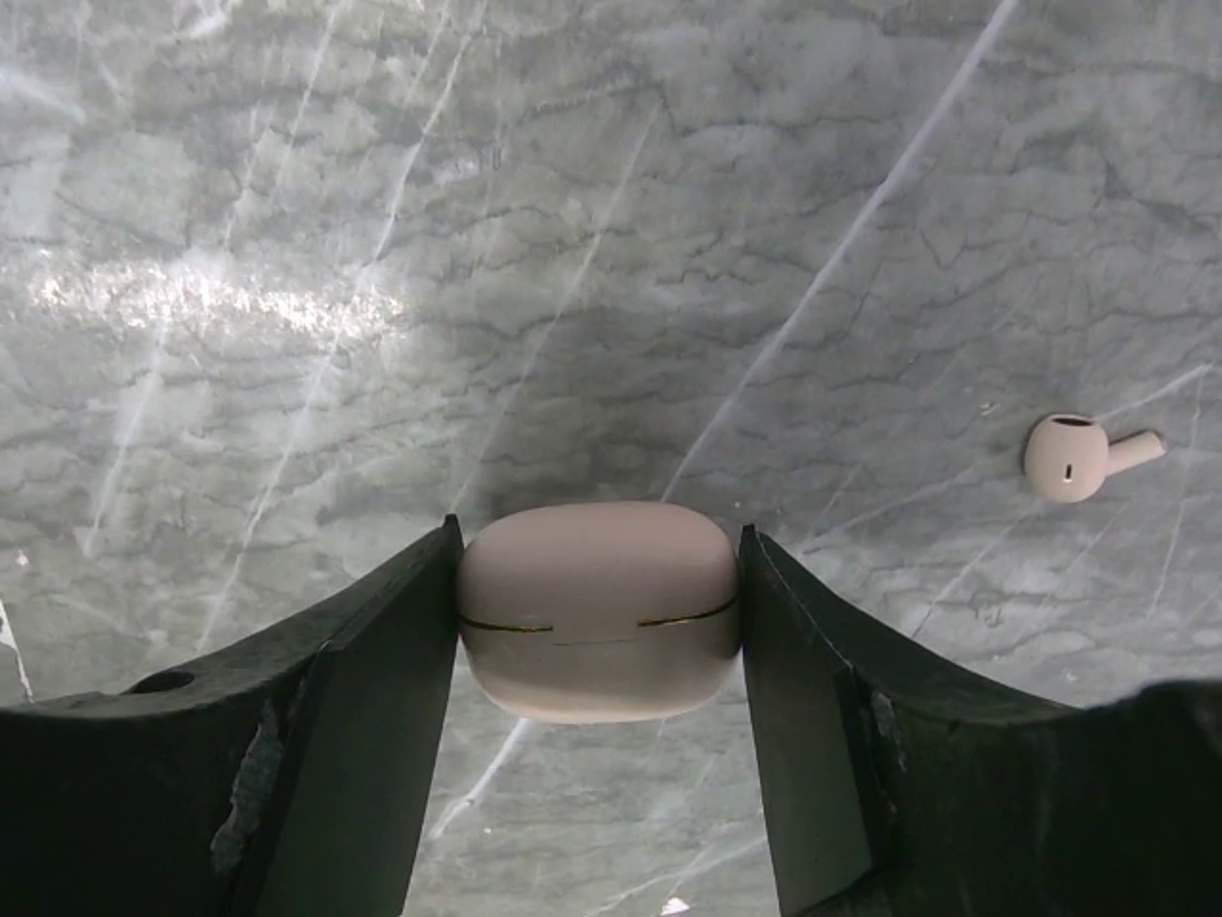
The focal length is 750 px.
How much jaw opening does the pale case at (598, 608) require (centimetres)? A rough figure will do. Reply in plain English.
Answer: About 5 cm across.
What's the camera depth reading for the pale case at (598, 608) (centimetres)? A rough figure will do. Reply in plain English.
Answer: I'd say 13 cm.
